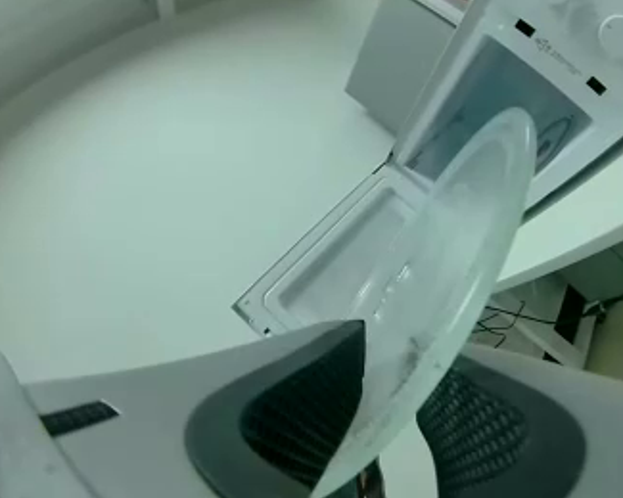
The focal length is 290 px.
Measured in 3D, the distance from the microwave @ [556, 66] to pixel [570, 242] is 20.8 centimeters.
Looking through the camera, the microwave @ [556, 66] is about 20.0 centimeters away.
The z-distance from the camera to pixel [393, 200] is 49.2 centimeters.
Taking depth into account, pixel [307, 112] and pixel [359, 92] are 23.9 centimeters apart.
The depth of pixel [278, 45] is 135.1 centimeters.
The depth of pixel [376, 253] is 46.2 centimeters.
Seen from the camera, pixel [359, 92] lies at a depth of 109.2 centimeters.
